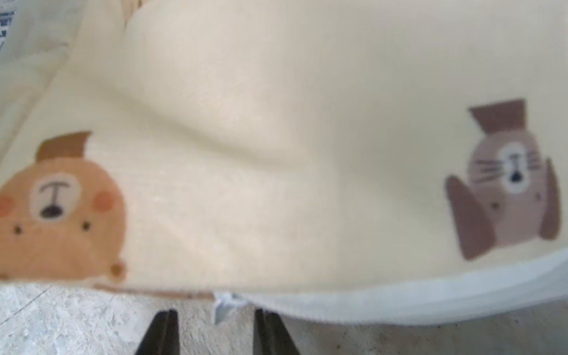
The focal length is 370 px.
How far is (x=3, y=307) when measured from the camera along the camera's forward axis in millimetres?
155

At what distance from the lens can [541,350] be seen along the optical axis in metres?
0.176

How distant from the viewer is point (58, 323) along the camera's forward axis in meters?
0.156

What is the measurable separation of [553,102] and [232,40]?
7.1 cm

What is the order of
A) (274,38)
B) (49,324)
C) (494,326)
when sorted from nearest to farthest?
(274,38) < (49,324) < (494,326)

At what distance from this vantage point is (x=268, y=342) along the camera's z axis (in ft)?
0.290

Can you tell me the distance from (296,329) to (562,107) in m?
0.116

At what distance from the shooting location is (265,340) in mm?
89

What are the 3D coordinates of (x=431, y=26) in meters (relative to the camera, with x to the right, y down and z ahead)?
(0.031, -0.031, 0.085)

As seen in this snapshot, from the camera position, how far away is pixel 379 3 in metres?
0.084

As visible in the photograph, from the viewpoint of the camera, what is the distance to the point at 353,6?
0.083 meters

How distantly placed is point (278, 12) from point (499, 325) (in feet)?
0.497

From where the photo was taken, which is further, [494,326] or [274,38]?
[494,326]

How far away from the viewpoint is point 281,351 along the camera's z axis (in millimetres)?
86

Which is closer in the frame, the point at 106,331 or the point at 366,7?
the point at 366,7

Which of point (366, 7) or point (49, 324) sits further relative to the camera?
point (49, 324)

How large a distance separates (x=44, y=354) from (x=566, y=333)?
210 mm

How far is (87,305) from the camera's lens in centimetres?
16.0

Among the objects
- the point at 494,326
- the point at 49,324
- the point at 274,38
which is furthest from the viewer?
the point at 494,326

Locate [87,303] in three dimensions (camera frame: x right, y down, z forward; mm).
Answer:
(-88, 53, 160)

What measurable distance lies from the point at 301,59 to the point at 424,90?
1.03 inches

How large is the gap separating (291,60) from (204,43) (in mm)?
20

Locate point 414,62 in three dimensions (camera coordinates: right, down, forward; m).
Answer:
(0.027, -0.023, 0.084)
